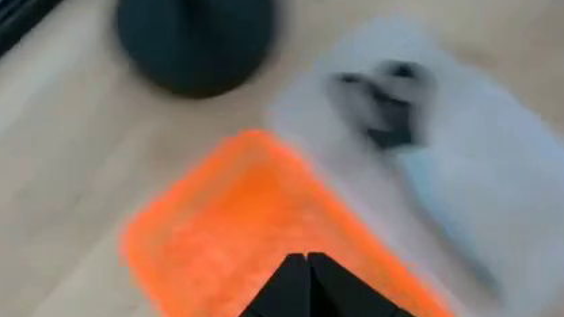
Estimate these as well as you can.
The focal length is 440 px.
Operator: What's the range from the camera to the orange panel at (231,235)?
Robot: The distance between the lens and the orange panel at (231,235) is 316 mm.
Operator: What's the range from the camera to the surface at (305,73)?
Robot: The distance between the lens and the surface at (305,73) is 374 mm.
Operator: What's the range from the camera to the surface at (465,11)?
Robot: The distance between the lens and the surface at (465,11) is 390 mm.
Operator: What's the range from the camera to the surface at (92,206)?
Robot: The distance between the lens and the surface at (92,206) is 337 mm.
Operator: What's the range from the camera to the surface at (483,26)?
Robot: The distance between the lens and the surface at (483,26) is 382 mm.
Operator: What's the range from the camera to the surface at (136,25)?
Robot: The distance between the lens and the surface at (136,25) is 371 mm.
